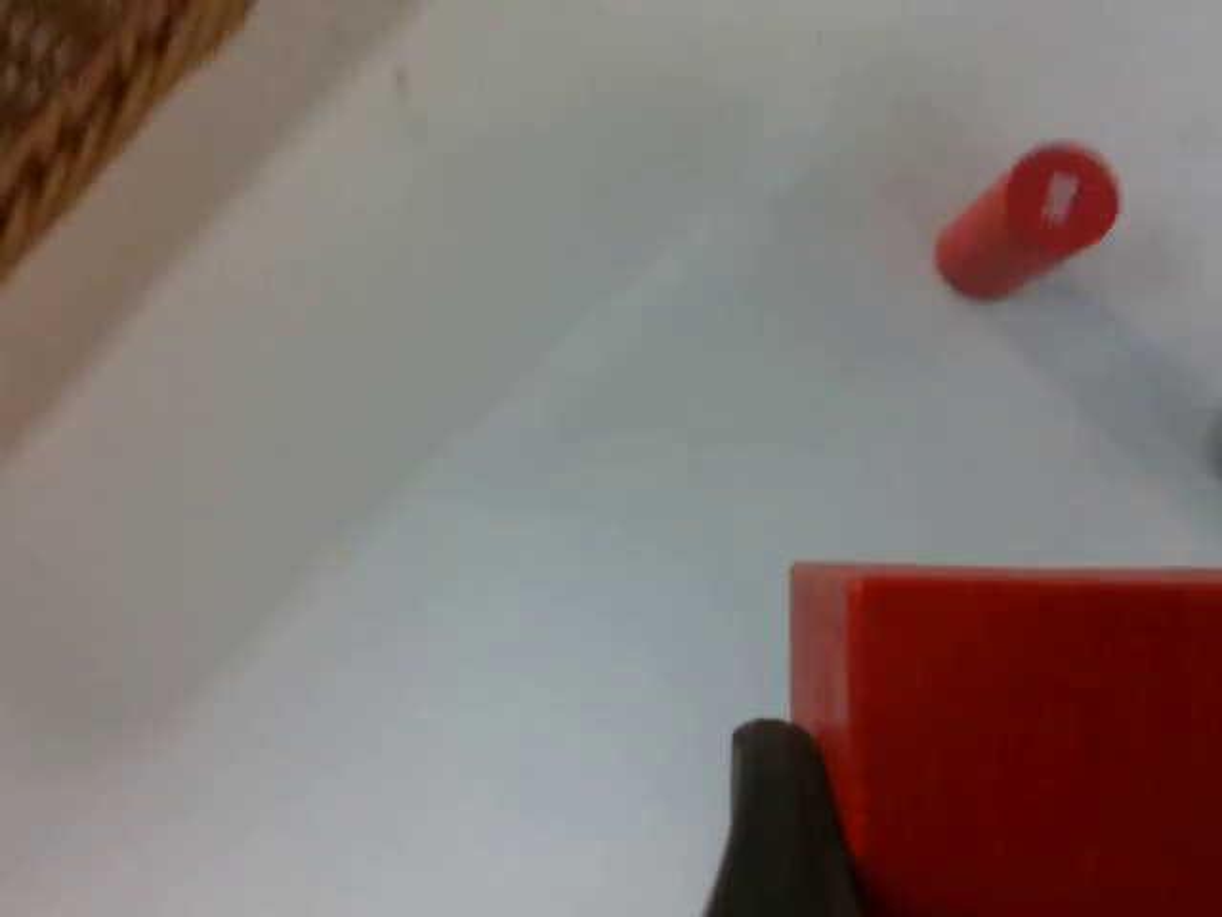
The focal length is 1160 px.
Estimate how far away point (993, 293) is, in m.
0.341
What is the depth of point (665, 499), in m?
0.344
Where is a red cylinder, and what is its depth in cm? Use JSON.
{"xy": [1054, 205], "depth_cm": 29.1}
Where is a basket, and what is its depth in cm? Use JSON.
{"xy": [86, 65], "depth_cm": 31.7}
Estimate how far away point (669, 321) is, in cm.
34.9
